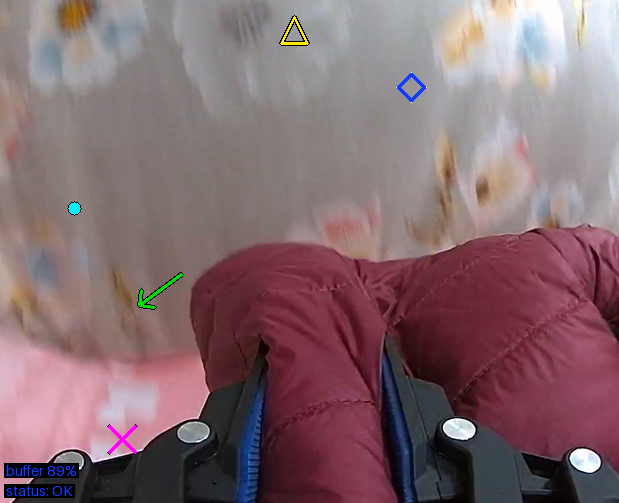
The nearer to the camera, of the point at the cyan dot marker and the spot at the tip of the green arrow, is the point at the cyan dot marker.
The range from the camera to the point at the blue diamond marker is 54.6 centimeters.
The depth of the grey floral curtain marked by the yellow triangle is 47.7 centimeters.
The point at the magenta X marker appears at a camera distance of 48.7 centimeters.
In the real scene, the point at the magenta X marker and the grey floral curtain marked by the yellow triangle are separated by 57.9 centimeters, point to point.
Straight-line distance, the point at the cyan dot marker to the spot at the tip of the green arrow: 18.1 centimeters.
